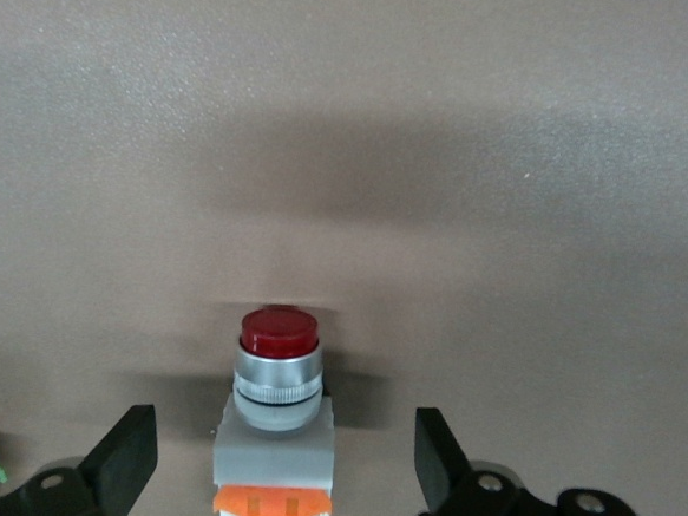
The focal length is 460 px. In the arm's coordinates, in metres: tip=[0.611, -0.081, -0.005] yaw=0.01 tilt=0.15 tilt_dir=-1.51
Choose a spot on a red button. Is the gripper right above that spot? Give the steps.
Red button: at (276, 416)
Spot straight below the gripper: (285, 434)
Error right in the image ≈ -0.001 m
Error up in the image ≈ 0.022 m
Image right, in the arm's axes = (cos(yaw), sin(yaw)) = (cos(0.01), sin(0.01)) = (1.000, 0.010)
Image up, in the arm's axes = (-sin(yaw), cos(yaw)) = (-0.010, 1.000)
Move = error right × image right + error up × image up = -0.001 × (1.000, 0.010) + 0.022 × (-0.010, 1.000) = (-0.001, 0.022) m
Goal = tip + move = (0.611, -0.081) + (-0.001, 0.022) = (0.610, -0.059) m
Length of the move = √((-0.001)² + 0.022²) = 0.022 m
Lined up (within 0.02 m)? 0.022 ≥ 0.02, so no
